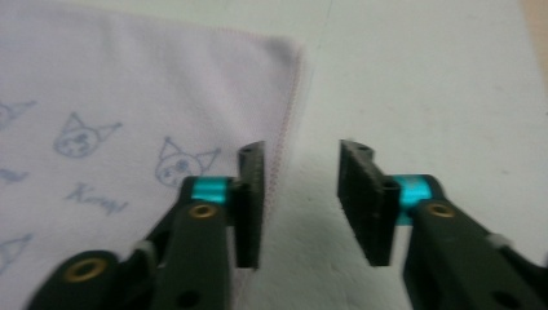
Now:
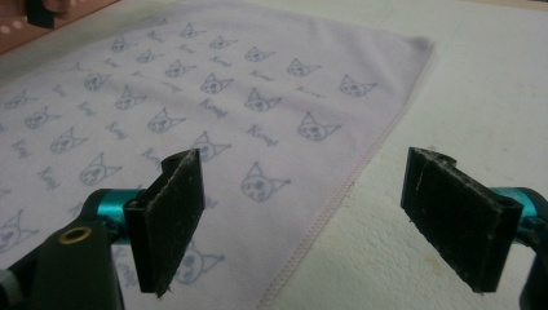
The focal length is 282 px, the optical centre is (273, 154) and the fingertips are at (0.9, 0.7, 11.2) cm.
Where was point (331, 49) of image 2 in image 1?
[140, 81]
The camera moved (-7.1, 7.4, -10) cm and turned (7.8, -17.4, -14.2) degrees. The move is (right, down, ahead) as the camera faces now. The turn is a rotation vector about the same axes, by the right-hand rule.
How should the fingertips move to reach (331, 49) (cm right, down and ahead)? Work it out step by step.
Match in image 1: (140, 81)
Lens distortion: small
Without the rotation = (140, 81) rotated by (-7.8, 17.4, 14.2) degrees = (250, 108)
Shift in x = 250 - 331 = -81 px
Pixels from centre = 250 - 273 = -23 px
Depth = (focal length × move right - pixels from centre × move ahead) / shift = (282 × (-7.1) - (-23) × (-10)) / (-81) = (-2002.2 - 230) / (-81) = -2232.2 / (-81) = 27.6 cm
Right of the camera = (x - centre x) × depth / focal length = (331 - 273) × 27.6 / 282 = 5.7 cm
Down from the camera = (y - centre y) × depth / focal length = (49 - 154) × 27.6 / 282 = -10.3 cm
Offset = (right, down, depth) - fingertips = (5.7, -10.3, 27.6) - (0.9, 0.7, 11.2) = (4.8, -11.0, 16.4) cm
Between the fingers? no
